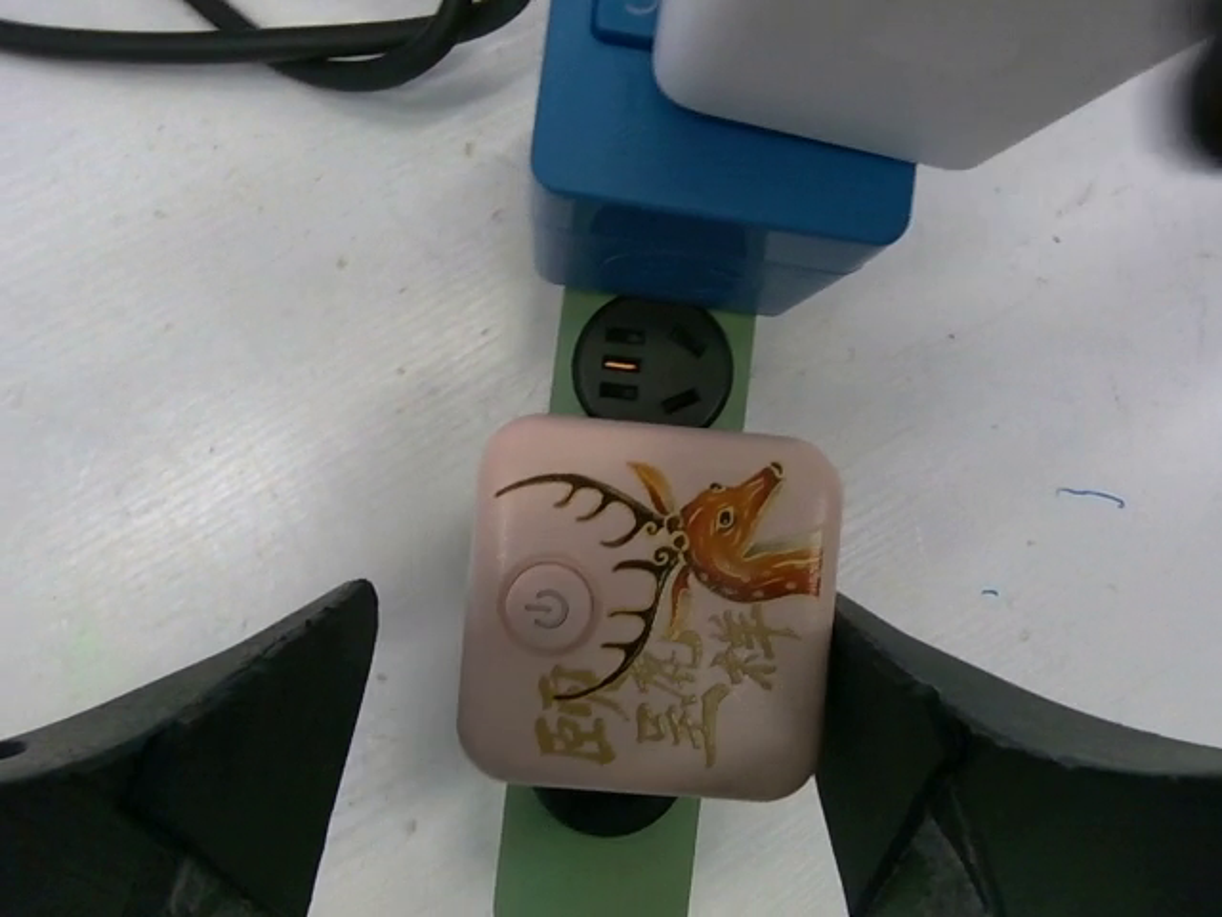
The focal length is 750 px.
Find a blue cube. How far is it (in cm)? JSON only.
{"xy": [663, 201], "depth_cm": 11.0}
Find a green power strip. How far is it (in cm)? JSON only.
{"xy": [558, 870], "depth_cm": 17.1}
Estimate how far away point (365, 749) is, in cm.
19.1
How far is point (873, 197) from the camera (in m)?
0.12
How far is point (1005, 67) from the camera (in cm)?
8.5
